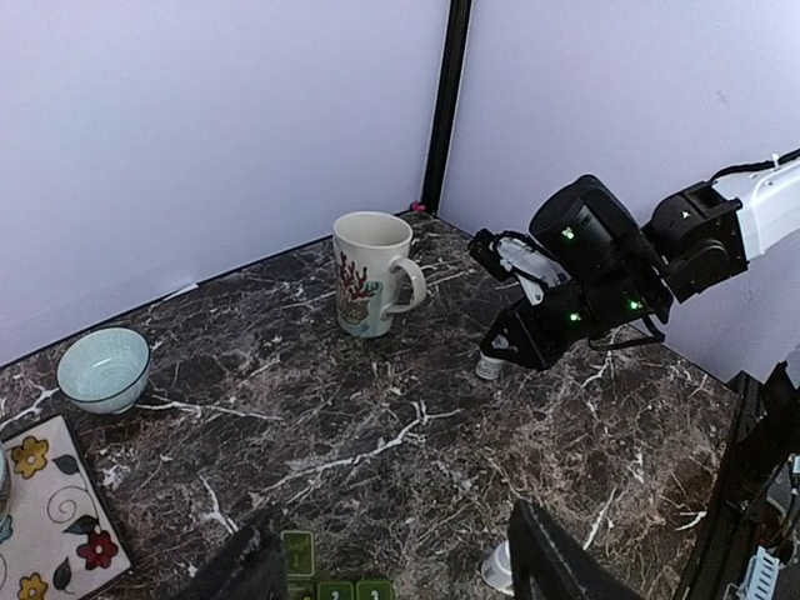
Which should be considered farther from the gripper's fingertips, the cream mug or the flowered square plate at pixel (63, 550)? the cream mug
compared to the teal bowl at pixel (104, 369), is the flowered square plate at pixel (63, 550) closer to or farther from the camera? closer
Can you tell if the teal bowl at pixel (104, 369) is to the left of your hand? Reply YES or NO. YES
In the frame, which way do you look from the flowered square plate at pixel (63, 550) to find the teal bowl at pixel (104, 369): down or up? up
